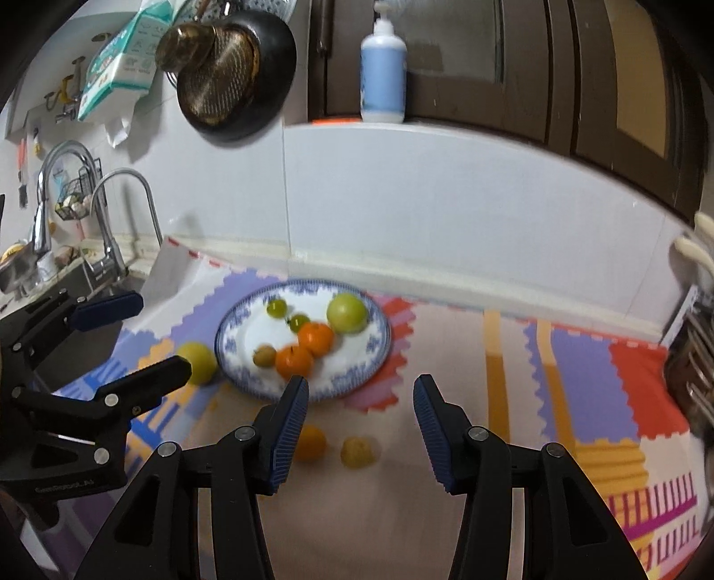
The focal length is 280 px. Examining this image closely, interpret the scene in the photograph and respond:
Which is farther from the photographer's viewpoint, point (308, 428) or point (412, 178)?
point (412, 178)

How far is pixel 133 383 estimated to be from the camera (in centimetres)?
8.7

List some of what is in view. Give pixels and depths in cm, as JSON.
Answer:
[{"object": "yellow fruit", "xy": [358, 452], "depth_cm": 19.6}, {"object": "yellow-green apple", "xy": [200, 362], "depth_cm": 24.6}, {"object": "blue-and-white plate", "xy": [232, 344], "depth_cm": 30.8}, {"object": "small tan fruit", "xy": [264, 356], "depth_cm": 27.9}, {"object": "green apple", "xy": [347, 313], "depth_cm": 31.8}]

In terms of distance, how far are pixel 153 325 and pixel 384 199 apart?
0.394 meters

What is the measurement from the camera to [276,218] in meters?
0.399

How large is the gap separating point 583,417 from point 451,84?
1.523 feet

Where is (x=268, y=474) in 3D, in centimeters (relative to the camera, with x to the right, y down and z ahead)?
(-2.6, 4.7, 6.4)

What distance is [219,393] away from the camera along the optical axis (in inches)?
10.14

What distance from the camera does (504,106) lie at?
0.877 ft

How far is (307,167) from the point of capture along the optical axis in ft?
1.112

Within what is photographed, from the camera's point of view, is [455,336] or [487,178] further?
[455,336]

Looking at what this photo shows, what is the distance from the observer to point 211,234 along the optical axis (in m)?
0.456

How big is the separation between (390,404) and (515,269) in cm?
24.9

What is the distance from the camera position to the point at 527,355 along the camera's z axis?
313mm

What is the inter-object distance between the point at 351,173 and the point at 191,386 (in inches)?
12.90

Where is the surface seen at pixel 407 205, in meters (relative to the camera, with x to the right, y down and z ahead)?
(0.060, -0.130, 0.335)

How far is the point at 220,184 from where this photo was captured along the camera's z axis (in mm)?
387

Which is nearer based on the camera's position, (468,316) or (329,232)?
(468,316)
